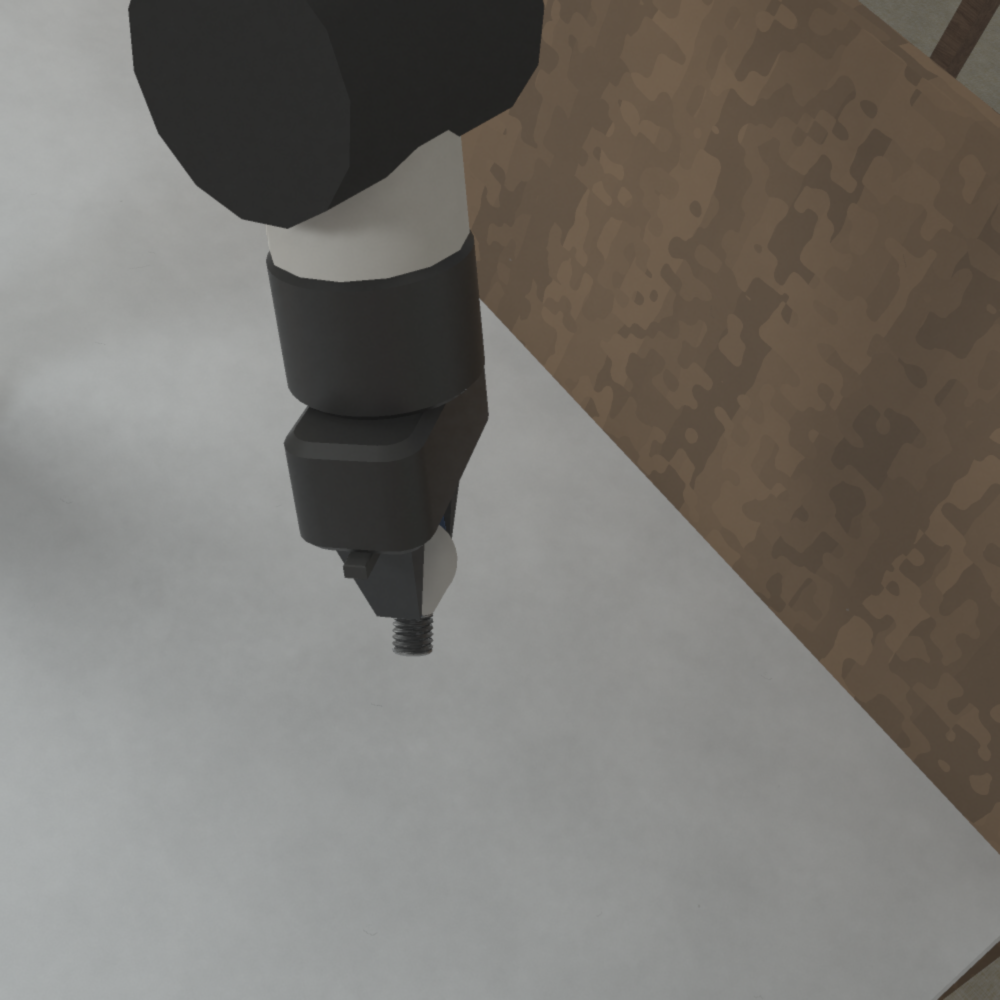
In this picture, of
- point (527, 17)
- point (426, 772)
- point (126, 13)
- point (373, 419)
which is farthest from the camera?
point (126, 13)

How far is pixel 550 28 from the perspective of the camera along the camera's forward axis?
35.02 inches

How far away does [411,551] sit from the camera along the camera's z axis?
50.9cm

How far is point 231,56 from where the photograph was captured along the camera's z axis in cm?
42.6

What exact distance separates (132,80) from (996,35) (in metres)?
2.98

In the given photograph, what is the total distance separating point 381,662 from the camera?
2.667ft

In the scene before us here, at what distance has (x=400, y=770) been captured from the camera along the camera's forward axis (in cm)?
77.1

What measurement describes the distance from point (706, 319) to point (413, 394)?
0.42 metres

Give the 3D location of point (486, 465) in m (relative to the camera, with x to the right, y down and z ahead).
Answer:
(-0.009, -0.023, 0.934)

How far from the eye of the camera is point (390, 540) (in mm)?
502

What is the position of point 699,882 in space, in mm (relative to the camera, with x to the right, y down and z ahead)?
(109, 208, 777)

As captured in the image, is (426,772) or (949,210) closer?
(949,210)

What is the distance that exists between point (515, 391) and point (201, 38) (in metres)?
0.57

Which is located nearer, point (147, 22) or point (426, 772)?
point (147, 22)

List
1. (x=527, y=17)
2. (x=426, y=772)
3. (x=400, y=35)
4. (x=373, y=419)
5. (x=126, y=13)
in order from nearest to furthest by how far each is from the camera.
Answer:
(x=400, y=35) → (x=527, y=17) → (x=373, y=419) → (x=426, y=772) → (x=126, y=13)

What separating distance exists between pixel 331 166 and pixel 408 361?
0.08 metres

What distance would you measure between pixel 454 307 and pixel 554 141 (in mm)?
465

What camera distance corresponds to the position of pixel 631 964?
0.73 m

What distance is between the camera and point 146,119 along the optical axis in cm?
106.6

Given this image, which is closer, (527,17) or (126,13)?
(527,17)

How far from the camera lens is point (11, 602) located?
0.77 meters

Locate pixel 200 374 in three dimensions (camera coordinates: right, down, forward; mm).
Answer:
(-192, -81, 917)

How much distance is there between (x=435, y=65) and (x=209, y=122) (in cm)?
7.4
